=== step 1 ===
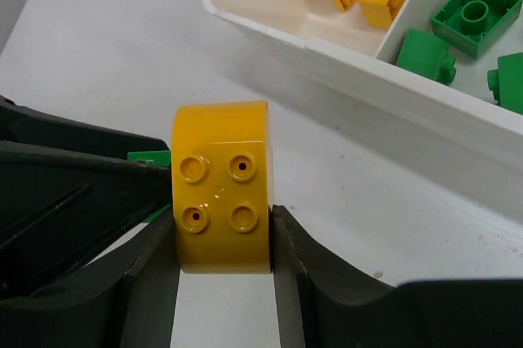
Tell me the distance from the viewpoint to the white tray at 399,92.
176 mm

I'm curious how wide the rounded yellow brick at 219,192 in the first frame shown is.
32 mm

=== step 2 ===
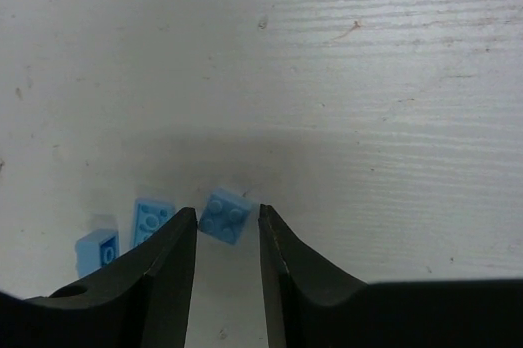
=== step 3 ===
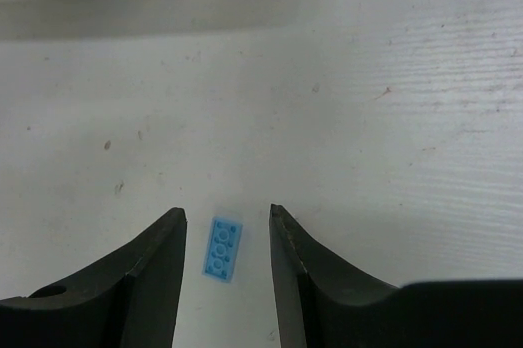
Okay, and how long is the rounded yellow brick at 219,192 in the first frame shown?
57 mm

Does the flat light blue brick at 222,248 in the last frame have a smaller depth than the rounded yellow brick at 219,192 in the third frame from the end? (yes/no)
no

